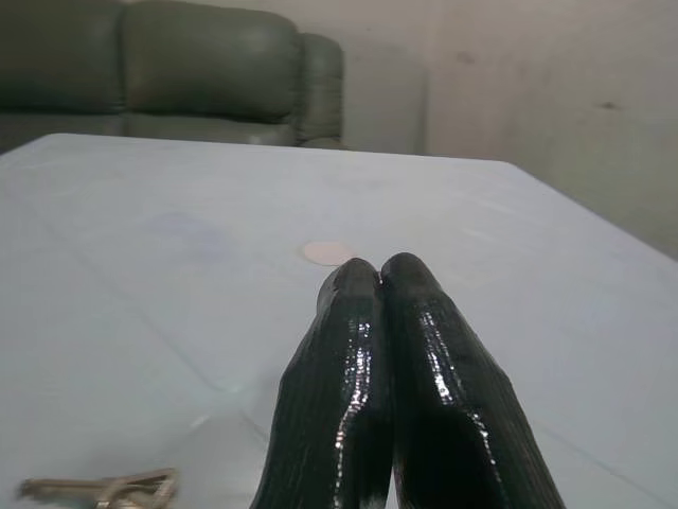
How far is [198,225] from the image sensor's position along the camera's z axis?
1.269 feet

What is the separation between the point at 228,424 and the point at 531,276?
272 millimetres

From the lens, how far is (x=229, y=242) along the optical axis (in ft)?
1.18

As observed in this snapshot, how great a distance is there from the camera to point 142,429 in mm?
184

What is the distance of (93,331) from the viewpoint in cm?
24.1

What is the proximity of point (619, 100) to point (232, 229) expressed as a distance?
790mm

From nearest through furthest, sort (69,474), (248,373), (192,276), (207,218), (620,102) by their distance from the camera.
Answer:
(69,474) → (248,373) → (192,276) → (207,218) → (620,102)

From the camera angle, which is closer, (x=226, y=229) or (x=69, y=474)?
(x=69, y=474)

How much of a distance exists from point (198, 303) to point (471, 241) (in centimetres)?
26.1

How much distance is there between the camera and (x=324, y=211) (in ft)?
1.47

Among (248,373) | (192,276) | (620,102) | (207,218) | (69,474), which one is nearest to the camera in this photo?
(69,474)

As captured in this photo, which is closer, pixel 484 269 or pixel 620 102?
pixel 484 269

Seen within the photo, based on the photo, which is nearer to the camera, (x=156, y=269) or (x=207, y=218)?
(x=156, y=269)

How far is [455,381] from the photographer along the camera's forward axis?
6.1 centimetres

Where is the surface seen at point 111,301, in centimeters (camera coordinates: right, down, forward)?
(-14.2, 3.4, 27.0)

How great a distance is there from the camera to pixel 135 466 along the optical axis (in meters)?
0.17

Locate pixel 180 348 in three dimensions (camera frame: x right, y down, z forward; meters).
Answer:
(-0.087, 0.055, 0.236)

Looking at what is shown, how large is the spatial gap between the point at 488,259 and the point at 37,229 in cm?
37.8

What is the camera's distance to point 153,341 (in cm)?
23.9

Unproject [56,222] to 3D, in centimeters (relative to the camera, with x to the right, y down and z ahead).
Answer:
(-24.1, -2.1, 36.8)

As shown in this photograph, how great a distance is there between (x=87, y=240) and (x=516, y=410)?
36.1cm

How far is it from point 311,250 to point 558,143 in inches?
30.38

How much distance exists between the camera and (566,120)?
0.90 meters
